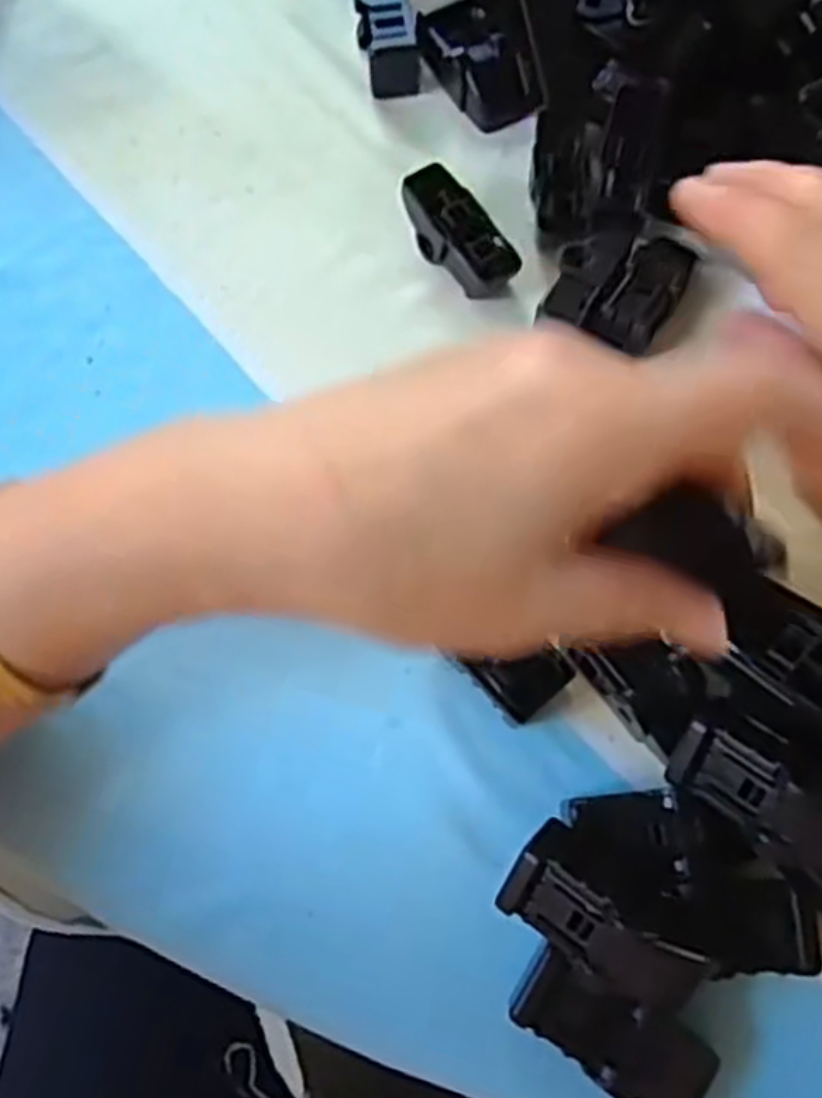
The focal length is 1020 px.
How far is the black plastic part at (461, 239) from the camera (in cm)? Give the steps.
Opposite edges: (408, 174), (502, 296)
Real span ≈ 4.9 cm
Apparent span = √((502 − 408)² + (296 − 174)²) = 154 px
Depth = focal length × real span ÷ apparent span = 1020 × 4.9 ÷ 154 = 32.5 cm
